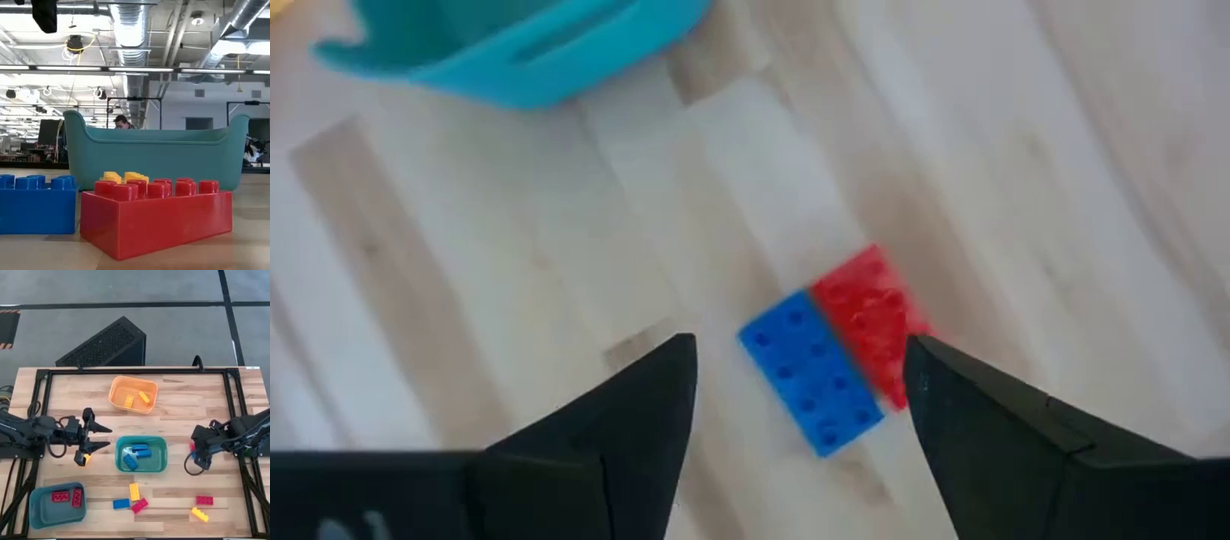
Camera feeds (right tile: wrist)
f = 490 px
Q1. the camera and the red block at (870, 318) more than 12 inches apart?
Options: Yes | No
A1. No

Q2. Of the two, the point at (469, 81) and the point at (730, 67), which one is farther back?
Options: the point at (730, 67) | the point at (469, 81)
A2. the point at (730, 67)

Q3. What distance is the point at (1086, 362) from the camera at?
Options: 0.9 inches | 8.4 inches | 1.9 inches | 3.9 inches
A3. 8.4 inches

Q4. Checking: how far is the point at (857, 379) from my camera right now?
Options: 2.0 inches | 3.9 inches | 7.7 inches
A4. 7.7 inches

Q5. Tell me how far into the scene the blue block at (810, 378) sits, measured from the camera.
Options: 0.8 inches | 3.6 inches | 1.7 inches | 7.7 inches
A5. 7.7 inches

